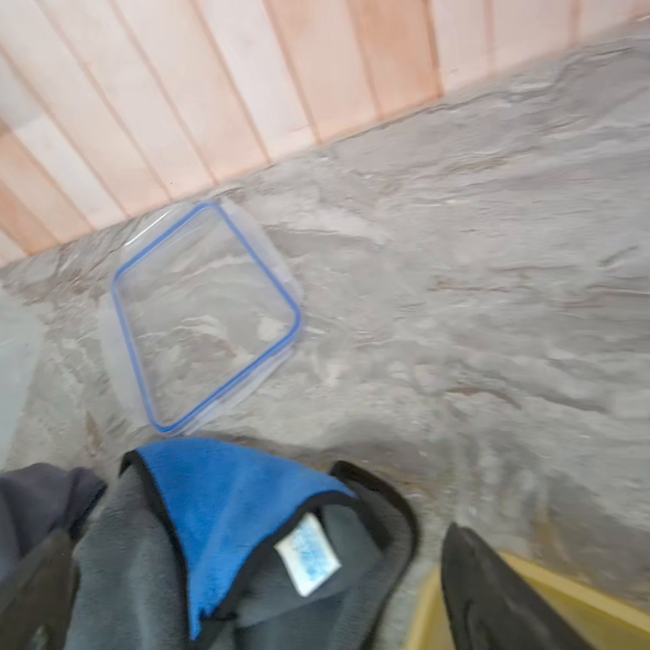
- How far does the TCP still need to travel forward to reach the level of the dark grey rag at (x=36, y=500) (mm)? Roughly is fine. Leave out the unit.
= 159
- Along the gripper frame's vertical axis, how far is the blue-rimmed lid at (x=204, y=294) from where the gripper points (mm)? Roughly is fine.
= down 104
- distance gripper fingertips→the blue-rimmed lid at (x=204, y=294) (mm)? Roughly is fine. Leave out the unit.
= 363
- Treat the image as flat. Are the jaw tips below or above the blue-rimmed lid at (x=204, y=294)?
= below
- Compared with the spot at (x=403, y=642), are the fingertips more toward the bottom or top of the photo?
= top
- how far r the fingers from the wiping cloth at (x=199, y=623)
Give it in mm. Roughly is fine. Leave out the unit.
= 187
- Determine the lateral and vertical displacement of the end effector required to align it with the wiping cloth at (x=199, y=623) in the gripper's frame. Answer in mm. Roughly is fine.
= left 36 / down 165
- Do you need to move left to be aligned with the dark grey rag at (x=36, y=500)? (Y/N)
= Y
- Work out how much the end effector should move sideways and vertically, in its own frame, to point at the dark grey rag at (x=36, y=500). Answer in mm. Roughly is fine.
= left 163 / down 169
